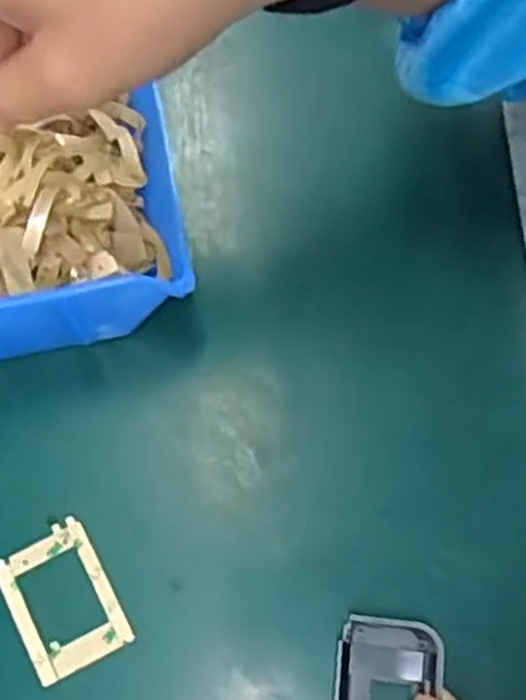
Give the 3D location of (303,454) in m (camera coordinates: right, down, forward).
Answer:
(0.017, 0.044, 0.336)

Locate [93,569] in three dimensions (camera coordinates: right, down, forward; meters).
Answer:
(-0.068, 0.088, 0.313)

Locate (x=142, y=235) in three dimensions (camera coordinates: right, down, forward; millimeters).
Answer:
(-50, -47, 333)

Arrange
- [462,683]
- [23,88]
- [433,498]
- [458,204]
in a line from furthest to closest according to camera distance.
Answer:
[458,204] > [433,498] > [462,683] > [23,88]

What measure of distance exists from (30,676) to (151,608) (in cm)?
5.4

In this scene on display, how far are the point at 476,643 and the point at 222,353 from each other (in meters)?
0.155

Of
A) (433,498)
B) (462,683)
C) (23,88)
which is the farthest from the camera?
(433,498)

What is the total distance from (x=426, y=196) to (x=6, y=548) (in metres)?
0.235

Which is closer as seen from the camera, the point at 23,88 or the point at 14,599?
the point at 23,88

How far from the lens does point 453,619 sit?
30.8cm

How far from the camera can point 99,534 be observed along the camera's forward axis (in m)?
0.319

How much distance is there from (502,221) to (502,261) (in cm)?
1.8

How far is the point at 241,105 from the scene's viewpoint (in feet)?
1.232

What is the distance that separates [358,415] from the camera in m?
0.342

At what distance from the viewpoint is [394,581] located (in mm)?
316

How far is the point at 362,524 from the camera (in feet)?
1.068

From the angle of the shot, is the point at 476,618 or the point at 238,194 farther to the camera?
the point at 238,194

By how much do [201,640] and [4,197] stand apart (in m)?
0.188

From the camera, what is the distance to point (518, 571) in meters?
0.315

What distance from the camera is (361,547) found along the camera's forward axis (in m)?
0.322

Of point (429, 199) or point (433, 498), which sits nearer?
point (433, 498)

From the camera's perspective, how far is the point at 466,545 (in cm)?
32.0

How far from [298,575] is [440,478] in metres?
0.071
